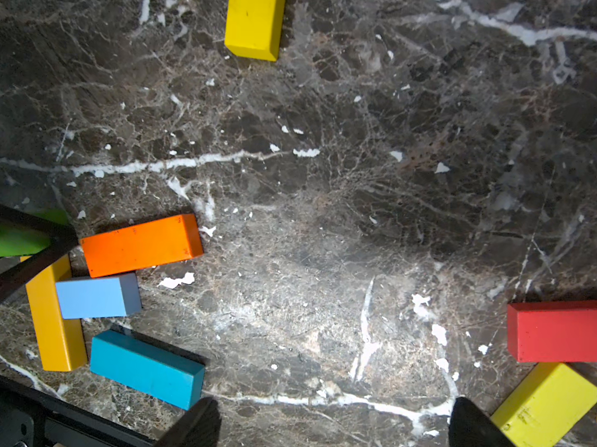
Depth-wise, which is further back, the long yellow block @ x=255, y=2 or the light blue block @ x=130, y=362? -> the light blue block
Give the true size of the light blue block @ x=130, y=362 along its longest axis. Give it in mm. A rough figure will do. Say it as you would aloud. -> ninety-four millimetres
